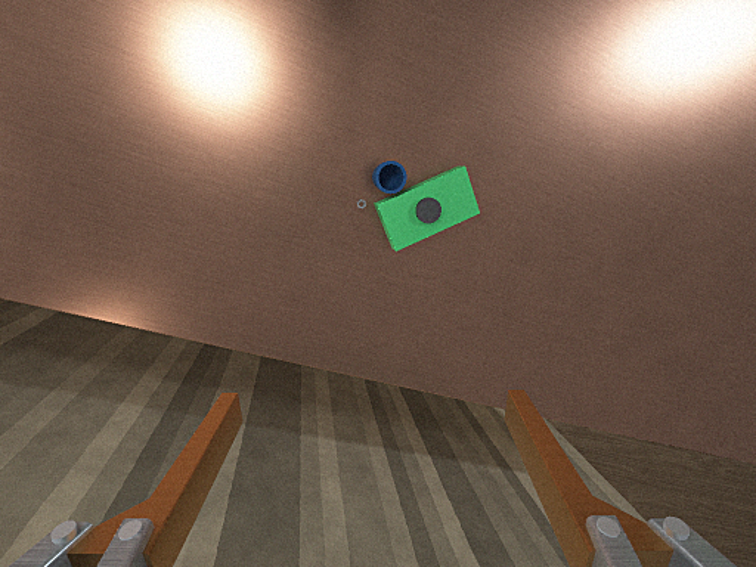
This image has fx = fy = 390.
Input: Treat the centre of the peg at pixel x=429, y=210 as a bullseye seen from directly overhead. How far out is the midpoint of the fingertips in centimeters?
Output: Around 13 cm
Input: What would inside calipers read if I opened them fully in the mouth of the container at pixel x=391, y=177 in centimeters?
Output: Around 3 cm
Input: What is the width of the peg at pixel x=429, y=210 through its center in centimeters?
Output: Around 3 cm
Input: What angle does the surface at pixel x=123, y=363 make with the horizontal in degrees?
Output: Around 90°
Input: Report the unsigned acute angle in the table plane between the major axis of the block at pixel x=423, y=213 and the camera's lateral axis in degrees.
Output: Around 23°
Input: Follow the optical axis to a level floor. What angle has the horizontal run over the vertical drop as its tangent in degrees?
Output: Around 19°
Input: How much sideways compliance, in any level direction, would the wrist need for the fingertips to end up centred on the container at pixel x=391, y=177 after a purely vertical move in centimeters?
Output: Around 11 cm
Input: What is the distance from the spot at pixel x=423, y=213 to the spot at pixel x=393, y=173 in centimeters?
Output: Around 6 cm
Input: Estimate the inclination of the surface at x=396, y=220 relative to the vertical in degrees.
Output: Around 90°
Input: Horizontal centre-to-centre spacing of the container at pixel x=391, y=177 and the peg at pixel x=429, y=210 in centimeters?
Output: Around 6 cm
